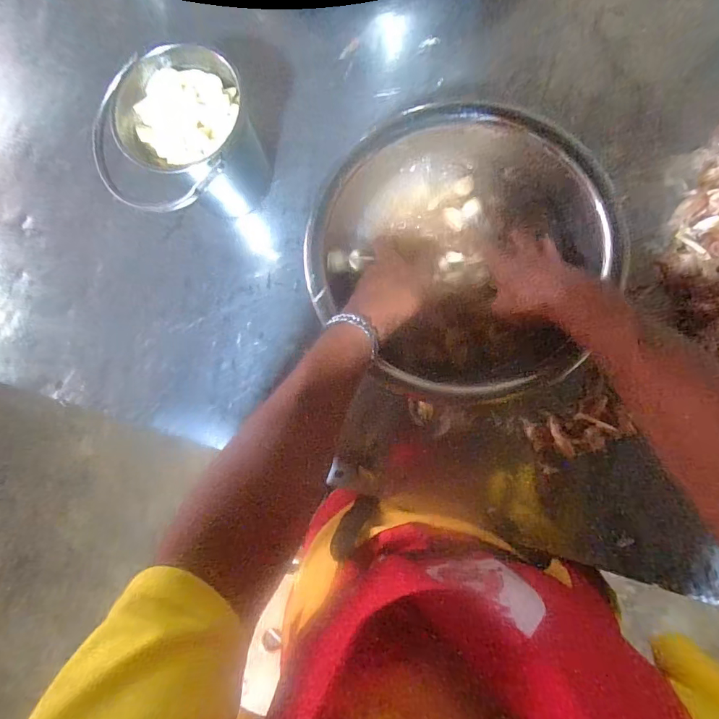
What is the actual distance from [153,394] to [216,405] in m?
0.080

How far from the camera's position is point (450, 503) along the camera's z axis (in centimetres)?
47.0

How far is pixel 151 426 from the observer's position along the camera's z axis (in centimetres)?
52.3

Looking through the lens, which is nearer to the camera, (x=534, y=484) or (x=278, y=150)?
(x=534, y=484)

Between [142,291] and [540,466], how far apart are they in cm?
52.4

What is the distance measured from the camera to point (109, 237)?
0.549 metres

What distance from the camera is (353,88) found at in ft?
1.782

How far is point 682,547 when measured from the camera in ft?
1.437

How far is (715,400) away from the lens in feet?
1.486

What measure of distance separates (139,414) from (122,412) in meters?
0.021

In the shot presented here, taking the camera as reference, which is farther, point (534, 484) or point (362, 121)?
point (362, 121)

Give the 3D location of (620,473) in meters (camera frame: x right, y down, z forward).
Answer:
(0.281, 0.122, 0.454)

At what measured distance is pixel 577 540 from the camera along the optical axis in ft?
1.480

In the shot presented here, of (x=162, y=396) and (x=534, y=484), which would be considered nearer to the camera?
(x=534, y=484)

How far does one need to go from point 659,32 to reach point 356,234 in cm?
44.4

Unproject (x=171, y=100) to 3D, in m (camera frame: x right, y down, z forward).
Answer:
(-0.195, -0.269, 0.438)

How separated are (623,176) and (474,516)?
1.401 feet

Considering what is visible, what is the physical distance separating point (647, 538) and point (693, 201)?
36.9 cm

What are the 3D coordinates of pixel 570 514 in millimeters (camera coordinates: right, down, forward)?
(227, 167, 455)

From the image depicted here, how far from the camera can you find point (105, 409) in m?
0.523

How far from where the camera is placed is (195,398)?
51.4cm
